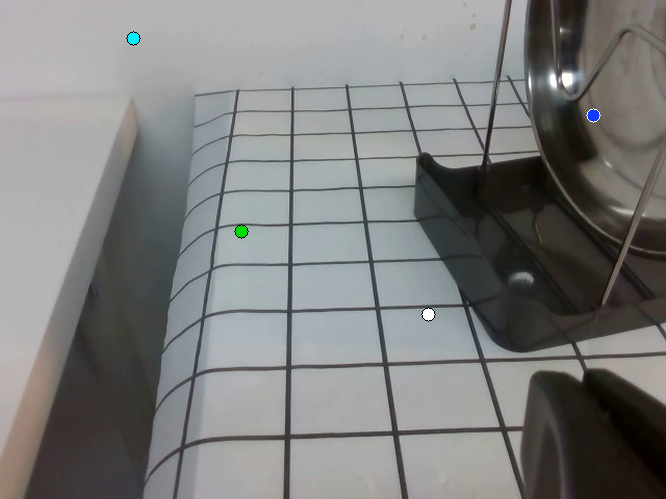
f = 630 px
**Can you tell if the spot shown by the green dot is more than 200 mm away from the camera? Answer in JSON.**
{"result": true}

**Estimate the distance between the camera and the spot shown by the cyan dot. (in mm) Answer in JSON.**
{"result_mm": 598}

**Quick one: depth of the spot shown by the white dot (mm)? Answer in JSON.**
{"result_mm": 387}

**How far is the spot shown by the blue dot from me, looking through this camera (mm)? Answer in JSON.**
{"result_mm": 418}

